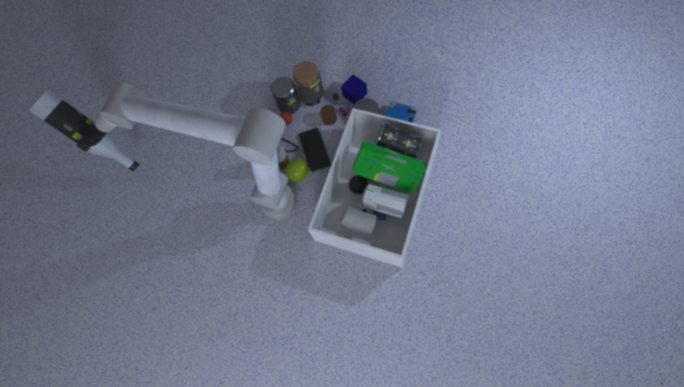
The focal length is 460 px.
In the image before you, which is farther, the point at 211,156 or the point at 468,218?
the point at 211,156

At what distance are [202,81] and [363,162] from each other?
67.6 cm

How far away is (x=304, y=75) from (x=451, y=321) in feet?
2.654

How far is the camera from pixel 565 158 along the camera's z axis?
1.340m

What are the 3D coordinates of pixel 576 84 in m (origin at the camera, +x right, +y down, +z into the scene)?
(0.723, -0.337, 1.417)

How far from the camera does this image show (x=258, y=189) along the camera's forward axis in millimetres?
1206

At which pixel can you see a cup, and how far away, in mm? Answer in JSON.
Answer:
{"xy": [358, 221], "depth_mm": 1214}

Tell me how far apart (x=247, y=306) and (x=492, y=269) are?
0.684 m

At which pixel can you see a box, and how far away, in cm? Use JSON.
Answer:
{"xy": [389, 167], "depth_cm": 124.7}

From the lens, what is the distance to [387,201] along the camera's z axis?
1.238 meters

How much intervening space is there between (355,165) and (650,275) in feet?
2.726

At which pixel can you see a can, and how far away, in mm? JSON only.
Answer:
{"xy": [385, 201], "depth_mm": 1239}

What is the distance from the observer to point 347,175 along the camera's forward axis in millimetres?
1383

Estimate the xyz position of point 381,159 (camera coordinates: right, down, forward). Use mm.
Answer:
(105, -92, 1234)

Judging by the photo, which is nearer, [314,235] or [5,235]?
[314,235]

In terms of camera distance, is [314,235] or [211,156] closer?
[314,235]

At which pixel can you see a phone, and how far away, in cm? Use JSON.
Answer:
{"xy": [314, 150], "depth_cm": 141.6}

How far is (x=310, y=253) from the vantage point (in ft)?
4.316

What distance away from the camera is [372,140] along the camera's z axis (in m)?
1.414

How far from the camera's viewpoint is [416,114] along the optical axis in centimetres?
143.3

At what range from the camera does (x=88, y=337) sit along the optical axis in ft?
4.245
